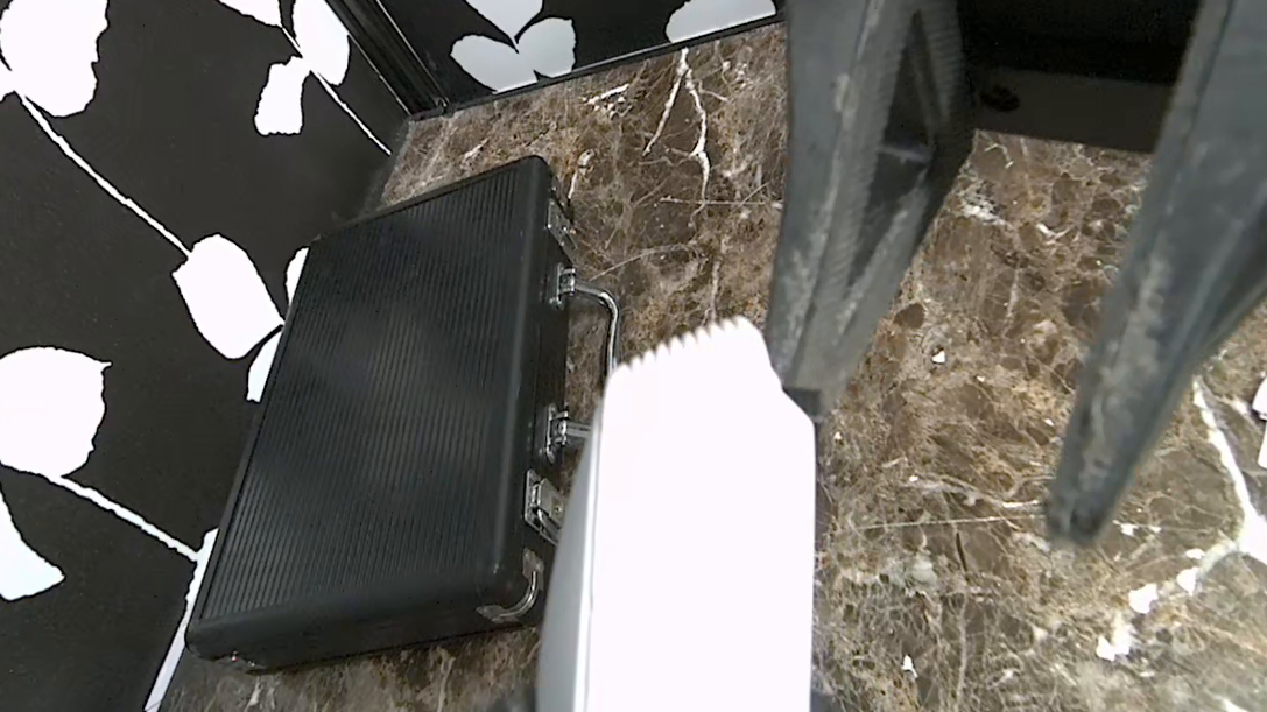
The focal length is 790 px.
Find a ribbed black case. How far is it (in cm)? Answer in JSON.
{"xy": [386, 535], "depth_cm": 42.1}
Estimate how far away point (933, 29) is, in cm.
11.9
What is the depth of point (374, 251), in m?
0.577
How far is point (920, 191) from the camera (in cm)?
13.6
